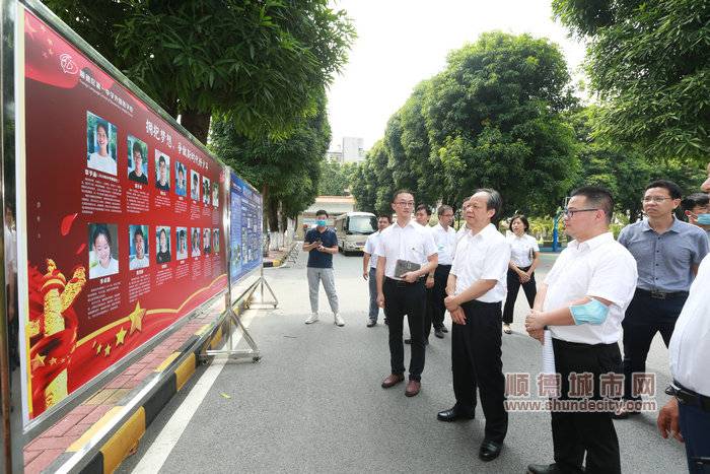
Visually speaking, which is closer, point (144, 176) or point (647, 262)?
point (144, 176)

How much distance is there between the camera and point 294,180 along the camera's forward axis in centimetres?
1858

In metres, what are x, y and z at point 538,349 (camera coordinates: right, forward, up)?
(2.36, 5.21, -1.45)

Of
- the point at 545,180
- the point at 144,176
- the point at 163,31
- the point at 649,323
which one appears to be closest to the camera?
the point at 144,176

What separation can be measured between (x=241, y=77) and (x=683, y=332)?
498 centimetres

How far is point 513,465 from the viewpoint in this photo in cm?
264

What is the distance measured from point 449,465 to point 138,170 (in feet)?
9.01

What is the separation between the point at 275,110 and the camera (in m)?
5.89

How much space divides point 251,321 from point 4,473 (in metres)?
5.38

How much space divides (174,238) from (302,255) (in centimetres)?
1944

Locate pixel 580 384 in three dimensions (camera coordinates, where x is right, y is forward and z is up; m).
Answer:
(1.25, 2.24, -0.82)

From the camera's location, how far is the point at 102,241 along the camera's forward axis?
2.10m

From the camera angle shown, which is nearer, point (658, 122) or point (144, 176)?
point (144, 176)

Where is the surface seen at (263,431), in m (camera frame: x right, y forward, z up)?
(-0.69, 3.04, -1.46)

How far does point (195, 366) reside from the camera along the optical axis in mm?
4406

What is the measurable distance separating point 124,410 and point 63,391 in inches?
40.2

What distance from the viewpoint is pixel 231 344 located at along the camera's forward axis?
490 cm

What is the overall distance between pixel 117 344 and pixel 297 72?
427 centimetres

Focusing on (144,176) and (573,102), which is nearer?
(144,176)

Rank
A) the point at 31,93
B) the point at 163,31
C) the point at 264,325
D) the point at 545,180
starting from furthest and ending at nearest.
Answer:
1. the point at 545,180
2. the point at 264,325
3. the point at 163,31
4. the point at 31,93

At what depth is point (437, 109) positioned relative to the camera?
18.5 metres

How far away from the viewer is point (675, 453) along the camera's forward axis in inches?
110

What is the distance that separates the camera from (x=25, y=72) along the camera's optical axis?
1518mm
